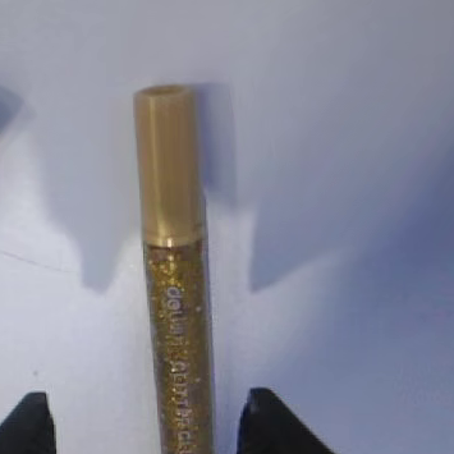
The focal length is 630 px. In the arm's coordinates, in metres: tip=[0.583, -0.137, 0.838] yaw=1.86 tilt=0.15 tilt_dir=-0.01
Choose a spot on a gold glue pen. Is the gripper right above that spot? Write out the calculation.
Gold glue pen: pixel (173, 340)
Where the gripper would land: (146, 317)
Offset right in the picture ~ 0.007 m
Offset up in the picture ~ -0.005 m
Picture right, in the arm's axes = (cos(yaw), sin(yaw)) = (cos(1.86), sin(1.86)) = (-0.285, 0.958)
Picture up, in the arm's axes = (-sin(yaw), cos(yaw)) = (-0.958, -0.285)
Move = offset right * picture right + offset up * picture up = 0.007 * (-0.285, 0.958) + (-0.005) * (-0.958, -0.285) = (0.003, 0.008) m
Target = tip + move = (0.583, -0.137) + (0.003, 0.008) = (0.586, -0.129) m
Length of the move = sqrt(0.003**2 + 0.008**2) = 0.009 m
Lined up (within 0.02 m)? 0.009 < 0.02, so yes
